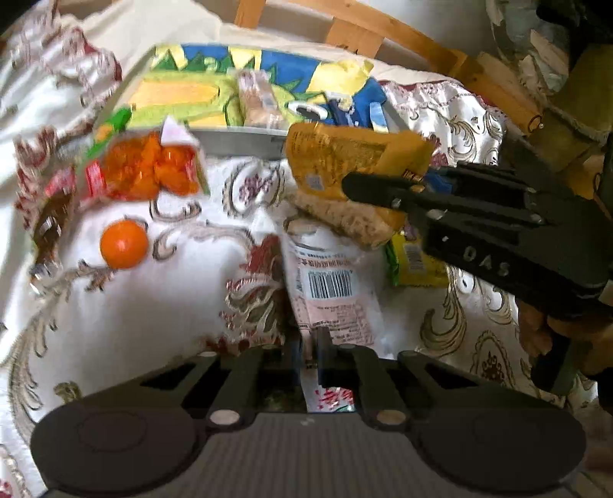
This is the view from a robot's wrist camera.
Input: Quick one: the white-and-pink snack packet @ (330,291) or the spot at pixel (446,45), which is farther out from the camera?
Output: The spot at pixel (446,45).
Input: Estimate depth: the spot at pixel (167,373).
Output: I'd estimate 7.6 centimetres.
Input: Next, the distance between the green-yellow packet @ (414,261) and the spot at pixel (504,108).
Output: ~54.2 centimetres
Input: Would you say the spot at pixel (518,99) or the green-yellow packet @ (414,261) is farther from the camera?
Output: The spot at pixel (518,99) is more distant.
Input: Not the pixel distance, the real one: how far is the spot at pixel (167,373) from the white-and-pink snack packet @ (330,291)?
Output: About 11.3 centimetres apart.
